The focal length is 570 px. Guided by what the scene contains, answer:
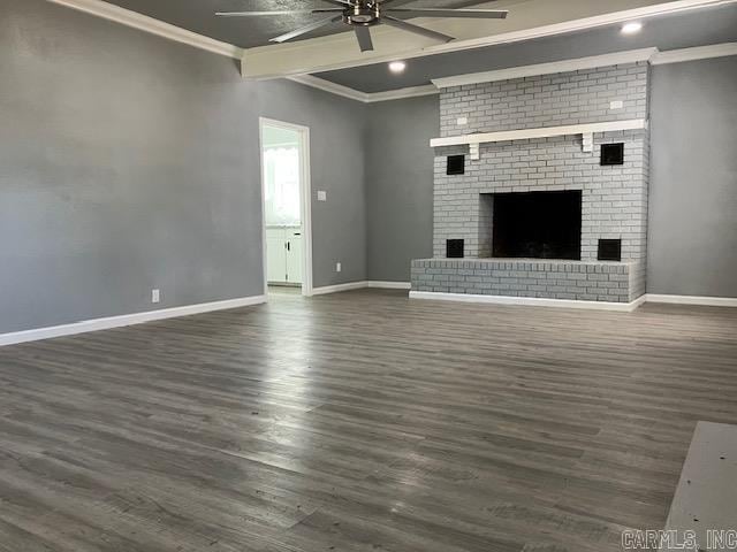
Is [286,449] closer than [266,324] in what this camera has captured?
Yes

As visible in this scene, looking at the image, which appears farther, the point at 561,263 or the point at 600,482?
the point at 561,263

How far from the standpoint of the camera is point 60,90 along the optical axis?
465cm

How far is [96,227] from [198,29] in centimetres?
216

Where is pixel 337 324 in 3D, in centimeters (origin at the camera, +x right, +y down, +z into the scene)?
(-27, 44, 512)

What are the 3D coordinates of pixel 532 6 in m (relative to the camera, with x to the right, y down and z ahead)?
(1.37, -2.26, 4.79)

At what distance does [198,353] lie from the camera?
4.00 meters

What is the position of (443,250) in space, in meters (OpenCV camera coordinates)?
(0.97, -0.33, 7.40)

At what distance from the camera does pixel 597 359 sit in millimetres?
3715

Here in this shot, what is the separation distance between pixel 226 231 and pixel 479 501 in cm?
498

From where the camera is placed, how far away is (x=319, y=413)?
2.68m

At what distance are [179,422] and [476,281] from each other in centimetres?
470

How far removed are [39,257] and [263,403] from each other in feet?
9.18

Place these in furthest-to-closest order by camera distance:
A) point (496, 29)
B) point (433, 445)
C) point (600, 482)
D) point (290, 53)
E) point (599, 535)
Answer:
point (290, 53) > point (496, 29) > point (433, 445) > point (600, 482) > point (599, 535)

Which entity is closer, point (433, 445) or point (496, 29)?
point (433, 445)

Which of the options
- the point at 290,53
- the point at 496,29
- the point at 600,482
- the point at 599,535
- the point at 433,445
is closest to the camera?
the point at 599,535

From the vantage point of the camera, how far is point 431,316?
18.2 feet

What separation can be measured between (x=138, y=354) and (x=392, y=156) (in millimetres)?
5094

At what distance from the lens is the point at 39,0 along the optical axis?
176 inches

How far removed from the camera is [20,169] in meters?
4.41

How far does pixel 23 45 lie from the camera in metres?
4.41

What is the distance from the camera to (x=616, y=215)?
248 inches

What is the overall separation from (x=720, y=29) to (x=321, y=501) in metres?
5.82
